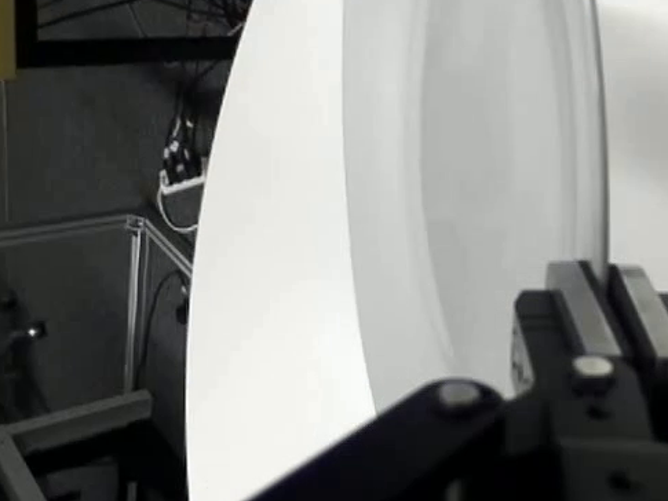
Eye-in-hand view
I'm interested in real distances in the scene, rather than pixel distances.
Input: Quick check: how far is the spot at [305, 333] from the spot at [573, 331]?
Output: 0.44m
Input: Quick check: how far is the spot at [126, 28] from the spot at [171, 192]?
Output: 0.50m
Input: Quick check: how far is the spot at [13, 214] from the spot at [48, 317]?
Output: 0.45m
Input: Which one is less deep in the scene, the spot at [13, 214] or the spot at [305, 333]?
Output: the spot at [305, 333]
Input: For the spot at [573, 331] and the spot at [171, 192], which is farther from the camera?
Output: the spot at [171, 192]
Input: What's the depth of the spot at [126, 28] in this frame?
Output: 2.58m
